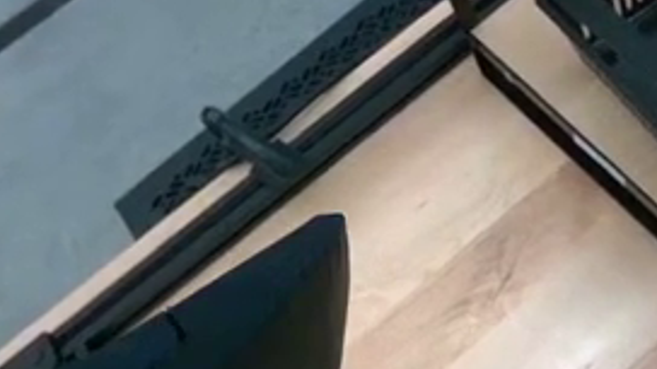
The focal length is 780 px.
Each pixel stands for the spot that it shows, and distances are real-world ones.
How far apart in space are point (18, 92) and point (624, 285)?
1.719m

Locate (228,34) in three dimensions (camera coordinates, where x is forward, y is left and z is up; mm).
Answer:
(1715, 210, 324)

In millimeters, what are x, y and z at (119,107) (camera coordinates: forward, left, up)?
(1739, 434, 168)

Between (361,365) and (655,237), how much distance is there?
169 millimetres

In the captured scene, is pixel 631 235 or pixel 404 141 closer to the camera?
pixel 631 235

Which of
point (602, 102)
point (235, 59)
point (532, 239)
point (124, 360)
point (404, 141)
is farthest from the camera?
point (235, 59)

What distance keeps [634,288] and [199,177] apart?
0.556 metres

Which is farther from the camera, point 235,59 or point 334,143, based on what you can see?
point 235,59

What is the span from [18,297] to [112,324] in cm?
124.8

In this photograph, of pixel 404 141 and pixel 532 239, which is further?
pixel 404 141

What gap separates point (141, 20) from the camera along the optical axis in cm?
182.5

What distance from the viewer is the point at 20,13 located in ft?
6.495

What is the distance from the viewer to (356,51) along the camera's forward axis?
852 millimetres

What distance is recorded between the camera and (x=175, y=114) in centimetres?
167.3

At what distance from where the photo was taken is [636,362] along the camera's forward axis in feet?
1.224

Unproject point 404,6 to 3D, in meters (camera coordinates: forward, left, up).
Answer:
(0.852, -0.085, 0.198)

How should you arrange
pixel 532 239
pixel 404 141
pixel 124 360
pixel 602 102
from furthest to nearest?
pixel 404 141
pixel 532 239
pixel 602 102
pixel 124 360

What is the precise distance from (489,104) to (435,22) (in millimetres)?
65

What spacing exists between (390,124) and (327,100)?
42mm

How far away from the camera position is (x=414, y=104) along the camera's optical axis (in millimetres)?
475

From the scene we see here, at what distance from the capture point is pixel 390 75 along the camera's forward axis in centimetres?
47.4

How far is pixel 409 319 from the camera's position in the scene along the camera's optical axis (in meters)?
0.425

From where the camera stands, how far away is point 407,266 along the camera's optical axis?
0.437 meters
